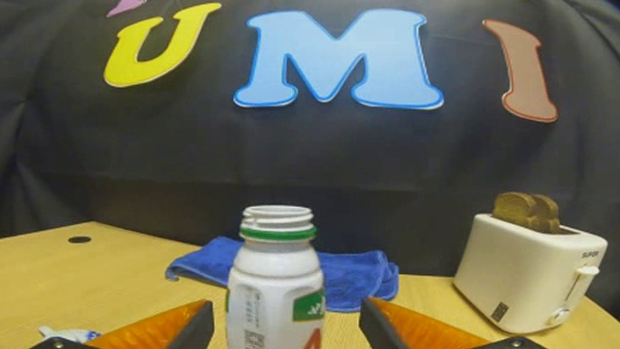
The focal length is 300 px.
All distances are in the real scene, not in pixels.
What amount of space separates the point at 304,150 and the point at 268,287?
0.376 metres

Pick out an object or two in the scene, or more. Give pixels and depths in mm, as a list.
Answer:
- bottle (275, 306): 142 mm

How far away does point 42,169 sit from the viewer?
0.567 metres

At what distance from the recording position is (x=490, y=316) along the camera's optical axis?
27.1cm

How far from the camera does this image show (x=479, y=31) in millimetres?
449

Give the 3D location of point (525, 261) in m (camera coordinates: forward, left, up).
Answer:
(0.240, -0.232, -0.089)

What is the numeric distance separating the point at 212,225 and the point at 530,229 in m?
0.522

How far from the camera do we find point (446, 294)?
375 millimetres

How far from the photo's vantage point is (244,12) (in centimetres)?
53.0

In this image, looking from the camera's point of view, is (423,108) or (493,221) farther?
(423,108)

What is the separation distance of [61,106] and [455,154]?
92.1cm

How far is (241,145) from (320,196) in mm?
173

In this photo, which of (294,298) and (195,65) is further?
(195,65)

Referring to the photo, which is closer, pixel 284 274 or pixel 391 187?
pixel 284 274

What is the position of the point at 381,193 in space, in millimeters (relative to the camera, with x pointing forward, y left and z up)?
(481, -119, -31)

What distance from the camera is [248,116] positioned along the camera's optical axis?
0.519 meters

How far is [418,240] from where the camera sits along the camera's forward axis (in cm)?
47.0

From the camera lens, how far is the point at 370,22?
1.588 feet
